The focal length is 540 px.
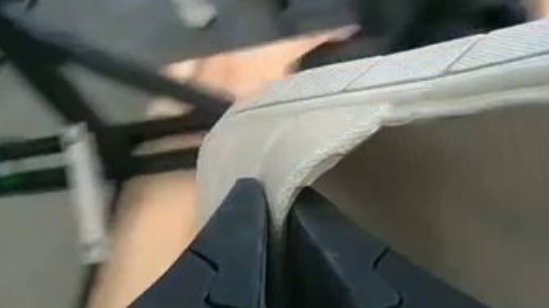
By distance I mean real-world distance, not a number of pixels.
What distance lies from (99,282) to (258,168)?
0.517 m

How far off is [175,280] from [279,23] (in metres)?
1.986

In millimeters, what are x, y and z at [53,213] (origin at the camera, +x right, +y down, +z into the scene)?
(-279, 75, 660)

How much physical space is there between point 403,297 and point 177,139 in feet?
1.981

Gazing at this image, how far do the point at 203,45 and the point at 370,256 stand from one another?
2.089 m

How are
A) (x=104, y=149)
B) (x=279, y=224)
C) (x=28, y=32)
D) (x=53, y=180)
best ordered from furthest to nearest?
1. (x=53, y=180)
2. (x=104, y=149)
3. (x=28, y=32)
4. (x=279, y=224)

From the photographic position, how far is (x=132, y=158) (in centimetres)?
64.6

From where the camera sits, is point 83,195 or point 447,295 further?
point 83,195

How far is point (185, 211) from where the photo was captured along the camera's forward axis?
0.591m

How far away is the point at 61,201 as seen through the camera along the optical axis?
2.187 feet

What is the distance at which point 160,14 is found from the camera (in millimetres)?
2352

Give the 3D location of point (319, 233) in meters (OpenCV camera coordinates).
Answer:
(0.006, 0.012, 0.081)

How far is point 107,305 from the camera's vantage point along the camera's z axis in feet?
1.802

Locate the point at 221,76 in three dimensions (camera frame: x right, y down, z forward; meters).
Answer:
(-0.072, -0.104, 0.708)

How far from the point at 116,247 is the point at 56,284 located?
7.6 cm

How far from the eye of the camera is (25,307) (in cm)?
58.2

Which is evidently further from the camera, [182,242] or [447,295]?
[182,242]

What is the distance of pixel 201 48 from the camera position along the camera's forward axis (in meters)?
2.077

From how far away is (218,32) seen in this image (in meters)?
2.099

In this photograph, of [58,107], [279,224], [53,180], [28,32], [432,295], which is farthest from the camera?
[53,180]

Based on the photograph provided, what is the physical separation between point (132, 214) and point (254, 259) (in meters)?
0.568

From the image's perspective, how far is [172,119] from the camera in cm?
66.2

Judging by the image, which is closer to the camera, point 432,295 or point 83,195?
point 432,295
